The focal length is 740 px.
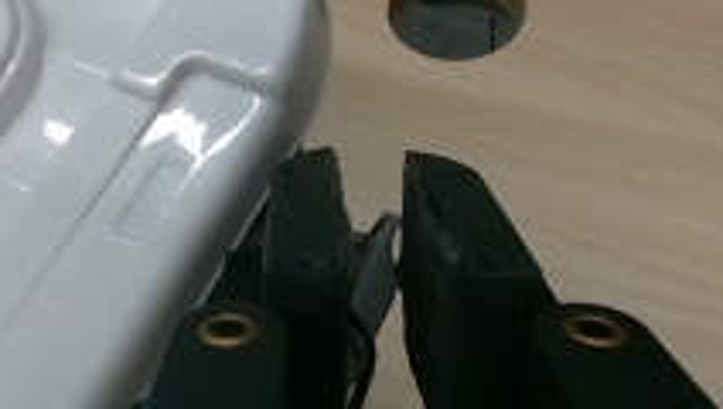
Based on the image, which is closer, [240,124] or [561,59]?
[240,124]

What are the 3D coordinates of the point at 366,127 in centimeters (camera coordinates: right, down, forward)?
(0.1, -2.5, 24.4)

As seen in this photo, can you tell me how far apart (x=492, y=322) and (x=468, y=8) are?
8.71 inches

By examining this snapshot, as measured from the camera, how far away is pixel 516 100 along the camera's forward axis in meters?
0.245

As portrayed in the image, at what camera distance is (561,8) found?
0.858 feet

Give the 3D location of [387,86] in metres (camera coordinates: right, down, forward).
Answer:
(0.008, -0.040, 0.252)

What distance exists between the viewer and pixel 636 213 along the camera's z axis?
0.223 metres

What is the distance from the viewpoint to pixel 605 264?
216mm

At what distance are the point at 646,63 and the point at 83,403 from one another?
0.714 feet

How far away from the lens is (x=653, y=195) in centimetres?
22.5

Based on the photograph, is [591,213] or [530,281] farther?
[591,213]

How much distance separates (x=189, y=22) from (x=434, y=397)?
65 mm

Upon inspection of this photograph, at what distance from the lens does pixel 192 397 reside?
0.202ft

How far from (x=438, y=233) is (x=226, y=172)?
0.095 ft

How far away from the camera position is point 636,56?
249 mm

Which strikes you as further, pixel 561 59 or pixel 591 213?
pixel 561 59

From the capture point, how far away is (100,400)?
83 mm

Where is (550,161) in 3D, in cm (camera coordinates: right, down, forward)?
(5.8, -1.3, 23.3)

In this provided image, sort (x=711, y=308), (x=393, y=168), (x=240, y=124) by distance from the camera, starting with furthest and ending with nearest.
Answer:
(x=393, y=168), (x=711, y=308), (x=240, y=124)

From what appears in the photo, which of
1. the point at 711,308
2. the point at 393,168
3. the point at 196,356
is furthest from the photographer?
the point at 393,168

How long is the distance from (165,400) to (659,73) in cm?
22.3

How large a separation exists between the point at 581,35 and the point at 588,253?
81mm

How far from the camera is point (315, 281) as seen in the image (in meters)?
0.076
